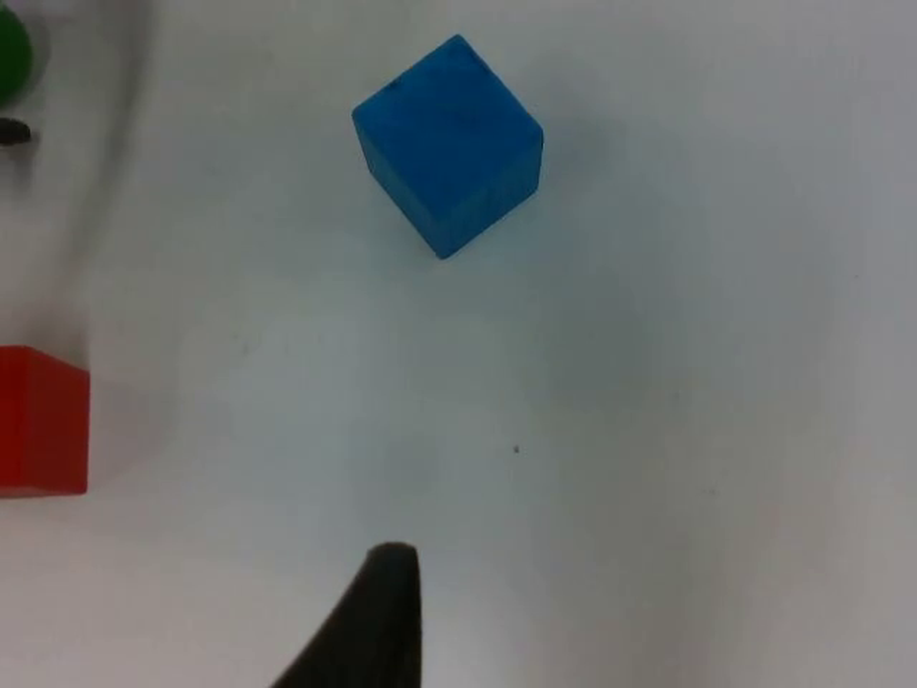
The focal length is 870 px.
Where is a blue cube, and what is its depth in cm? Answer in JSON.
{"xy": [447, 144], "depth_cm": 30.5}
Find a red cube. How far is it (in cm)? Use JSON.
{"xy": [42, 422], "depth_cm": 30.2}
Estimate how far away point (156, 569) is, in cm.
32.7
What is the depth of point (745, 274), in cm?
34.5
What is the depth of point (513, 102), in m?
0.307
